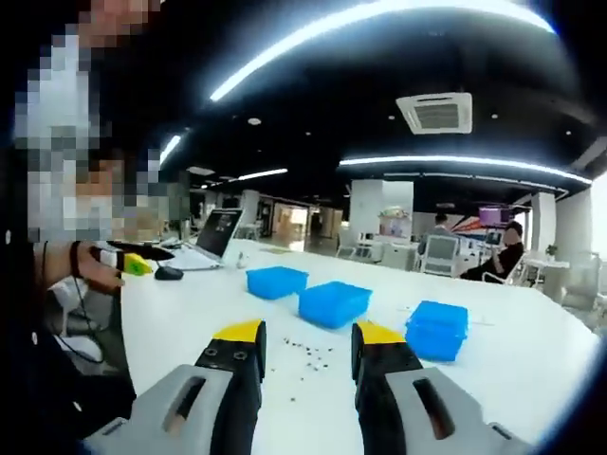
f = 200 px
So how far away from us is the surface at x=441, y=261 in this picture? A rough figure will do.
approx. 86 in

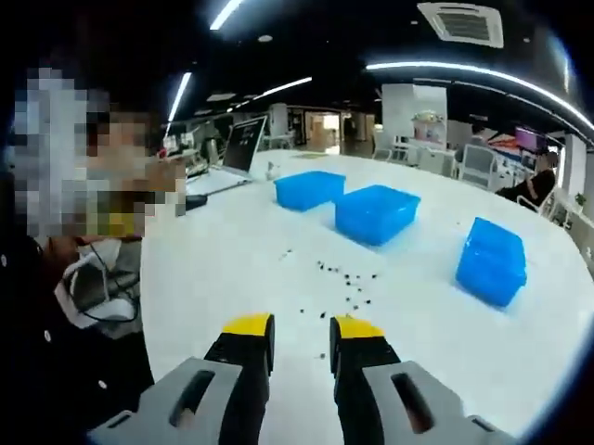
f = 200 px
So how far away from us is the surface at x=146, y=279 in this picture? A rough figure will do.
approx. 9 in

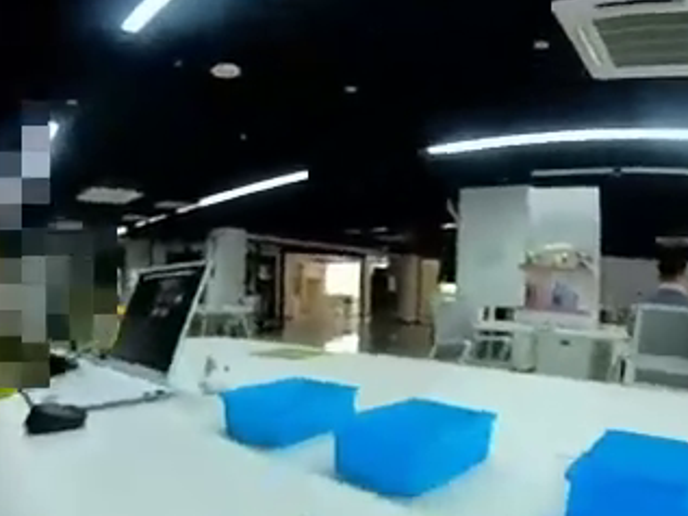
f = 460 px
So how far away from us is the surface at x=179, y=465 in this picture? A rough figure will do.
approx. 17 in

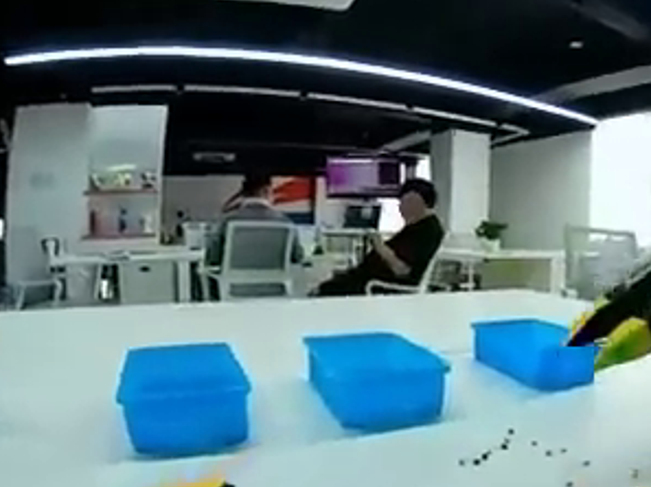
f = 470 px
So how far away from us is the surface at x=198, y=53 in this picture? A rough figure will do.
approx. 140 in

